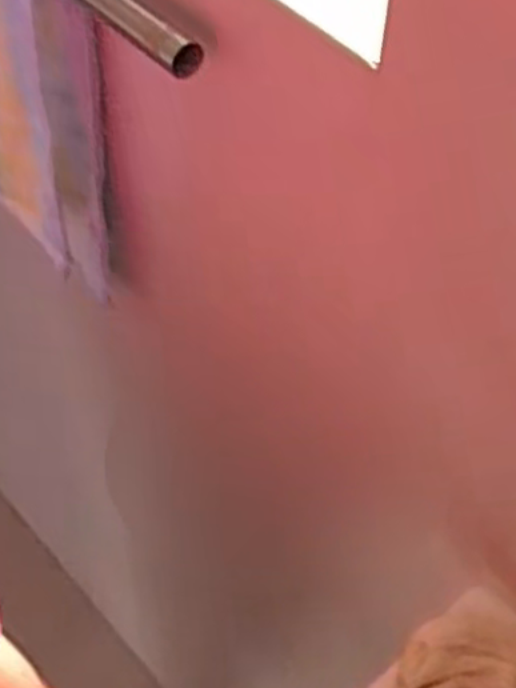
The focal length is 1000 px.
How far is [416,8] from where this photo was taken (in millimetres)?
431

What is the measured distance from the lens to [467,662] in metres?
0.47

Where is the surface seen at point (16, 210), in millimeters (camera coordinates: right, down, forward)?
(-153, -86, 645)

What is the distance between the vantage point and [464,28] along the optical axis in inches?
17.29

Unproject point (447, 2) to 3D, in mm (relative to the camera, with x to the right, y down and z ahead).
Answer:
(82, -149, 423)

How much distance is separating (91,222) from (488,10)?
1.003 ft

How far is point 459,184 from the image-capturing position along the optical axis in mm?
565

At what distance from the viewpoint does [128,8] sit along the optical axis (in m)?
0.44

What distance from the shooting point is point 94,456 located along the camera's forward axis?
108.7cm

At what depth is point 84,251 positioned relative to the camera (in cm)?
64.5

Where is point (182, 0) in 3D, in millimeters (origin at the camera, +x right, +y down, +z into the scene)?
(-35, -159, 457)

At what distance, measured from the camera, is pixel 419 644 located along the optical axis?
459mm

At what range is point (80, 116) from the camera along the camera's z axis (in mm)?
582
